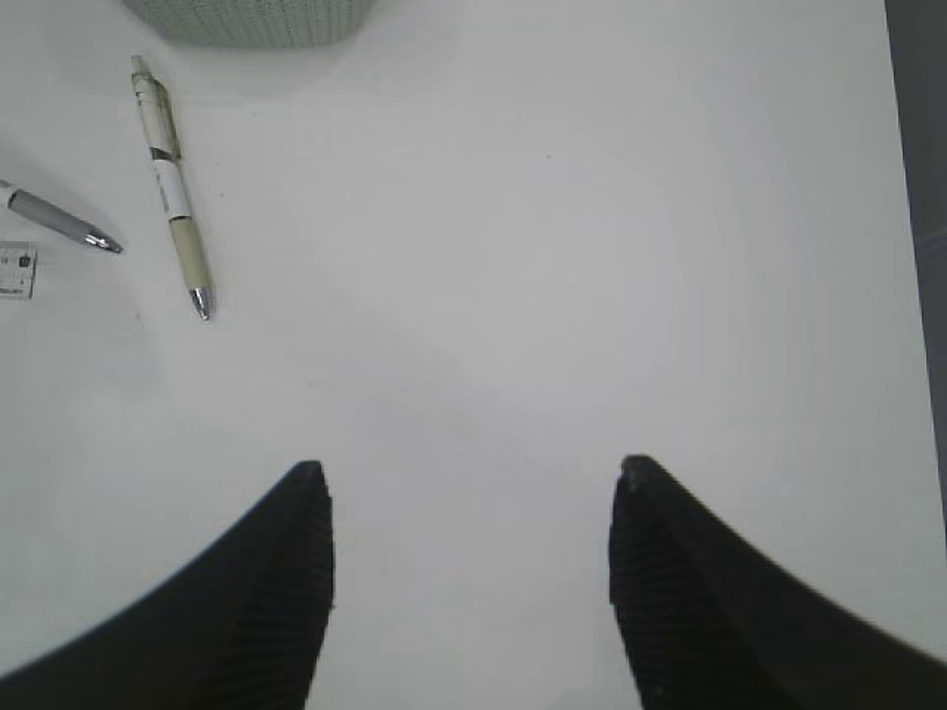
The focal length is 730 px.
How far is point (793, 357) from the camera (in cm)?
42.7
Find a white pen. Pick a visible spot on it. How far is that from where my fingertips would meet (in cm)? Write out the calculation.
Where the fingertips would meet: pixel (470, 478), depth ≈ 12.1 cm
White pen: pixel (150, 89), depth ≈ 39.4 cm
Forward = object depth - fingertip depth = 39.4 - 12.1 = 27.3 cm
Right of the fingertips ≈ -17.4 cm
Down from the fingertips ≈ -15.3 cm
Straight-line distance = √(forward² + right² + down²) = √(27.3² + (-17.4)² + (-15.3)²) = 35.8 cm
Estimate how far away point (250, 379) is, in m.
0.388
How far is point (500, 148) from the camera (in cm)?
42.2
